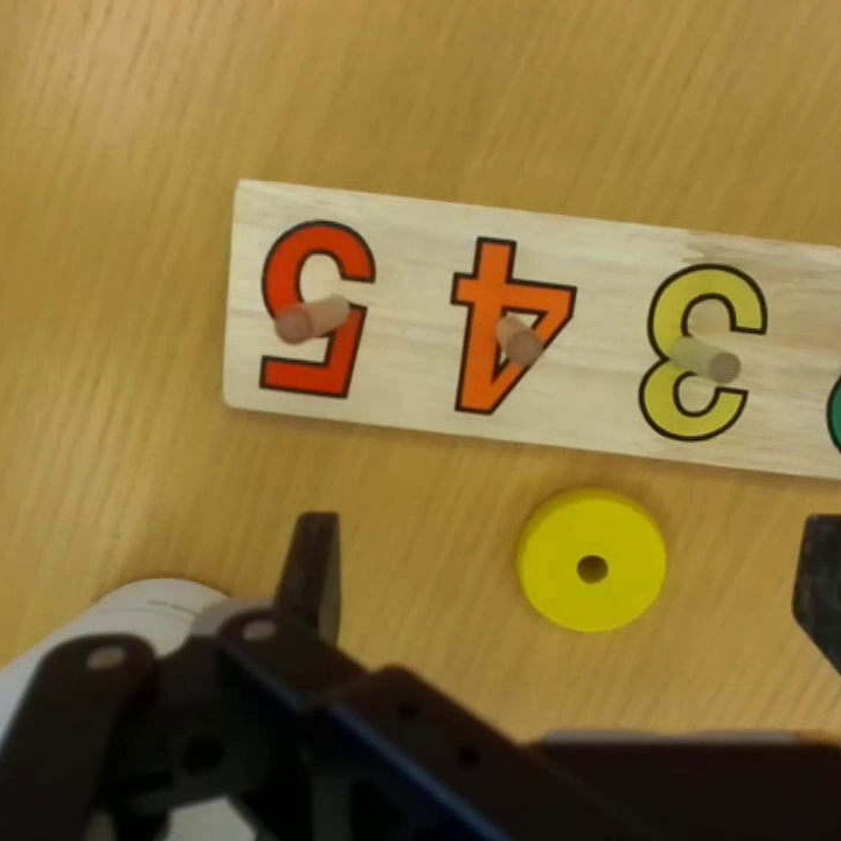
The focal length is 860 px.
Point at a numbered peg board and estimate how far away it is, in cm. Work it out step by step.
Position in the image: (618, 287)
Opposite edges: (676, 460), (701, 233)
Size in pixels = sqrt((701 - 676)^2 + (460 - 233)^2) = 228 px
True size ≈ 5.3 cm
Distance = focal length * true size / size in pixels = 860 * 5.3 / 228 = 20.0 cm
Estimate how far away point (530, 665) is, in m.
0.231
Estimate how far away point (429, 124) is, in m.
0.203
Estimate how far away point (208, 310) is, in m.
0.214
